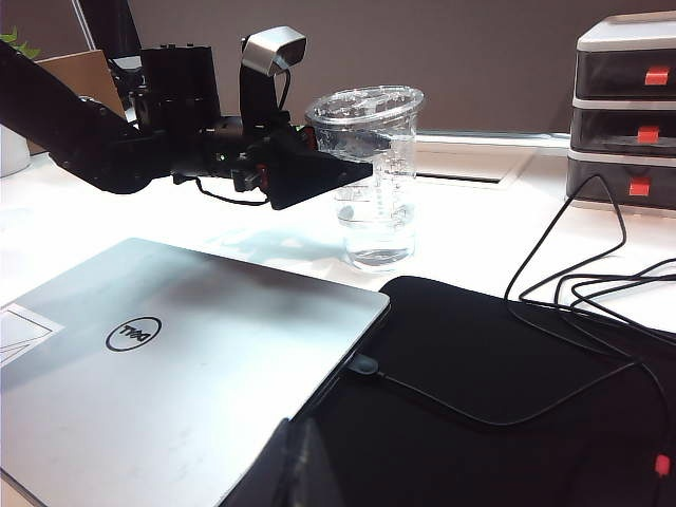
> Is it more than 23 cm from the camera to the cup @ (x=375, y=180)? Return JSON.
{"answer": true}
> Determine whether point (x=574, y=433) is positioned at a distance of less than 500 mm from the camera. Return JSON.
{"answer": true}
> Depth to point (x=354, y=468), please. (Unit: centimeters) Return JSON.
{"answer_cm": 25.2}
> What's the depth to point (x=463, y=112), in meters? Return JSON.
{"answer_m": 0.682}
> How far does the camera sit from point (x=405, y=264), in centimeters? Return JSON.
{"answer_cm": 43.6}
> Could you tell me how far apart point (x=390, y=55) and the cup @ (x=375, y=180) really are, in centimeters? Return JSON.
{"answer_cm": 38.6}
